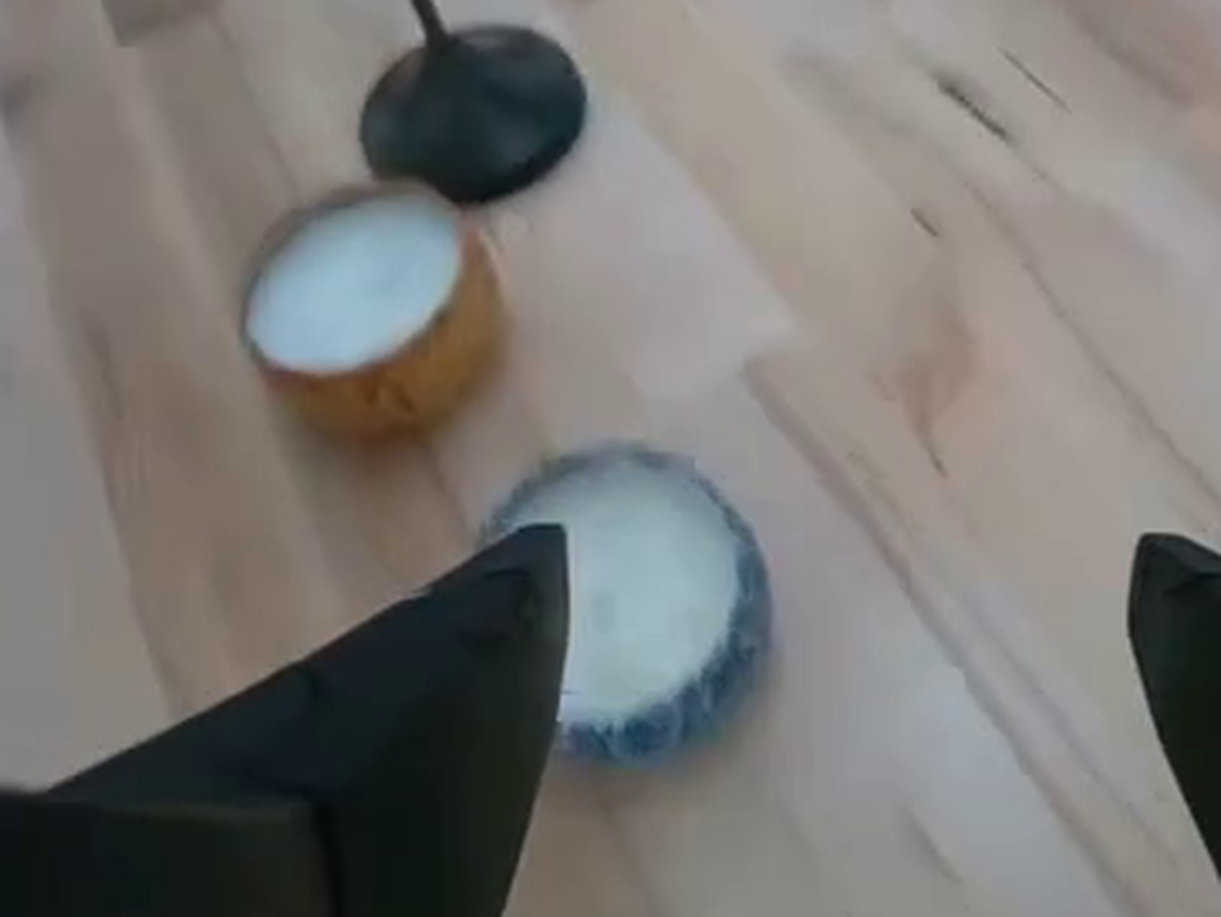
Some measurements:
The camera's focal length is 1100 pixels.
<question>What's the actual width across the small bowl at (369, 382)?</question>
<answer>0.059 metres</answer>
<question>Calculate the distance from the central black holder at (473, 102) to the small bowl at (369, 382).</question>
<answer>0.103 metres</answer>
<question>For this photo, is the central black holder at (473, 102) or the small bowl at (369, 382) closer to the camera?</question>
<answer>the small bowl</answer>
